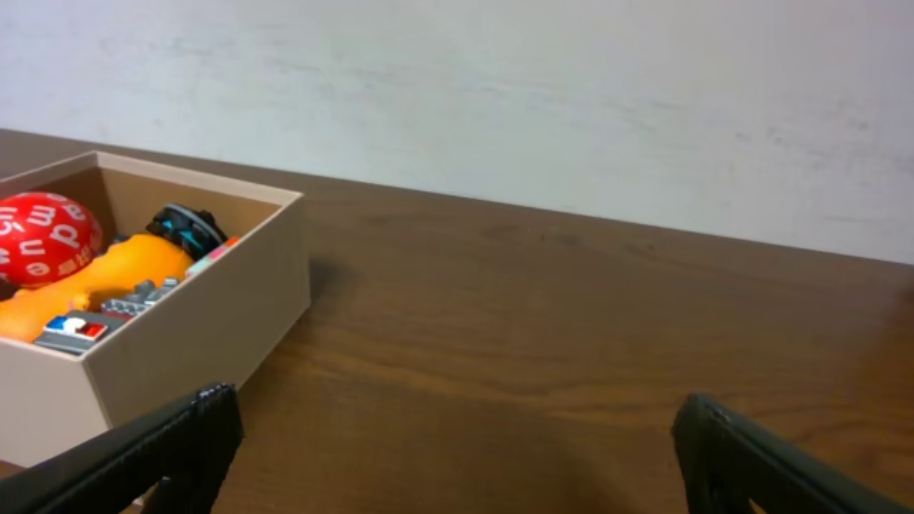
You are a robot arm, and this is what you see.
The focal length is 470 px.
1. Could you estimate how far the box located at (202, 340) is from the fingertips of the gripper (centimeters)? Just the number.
21.2
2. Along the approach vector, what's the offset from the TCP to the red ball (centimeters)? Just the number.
19.3
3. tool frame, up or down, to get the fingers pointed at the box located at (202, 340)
down
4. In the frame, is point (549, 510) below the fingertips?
yes
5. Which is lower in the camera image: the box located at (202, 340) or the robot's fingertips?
the robot's fingertips
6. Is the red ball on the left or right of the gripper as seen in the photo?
left
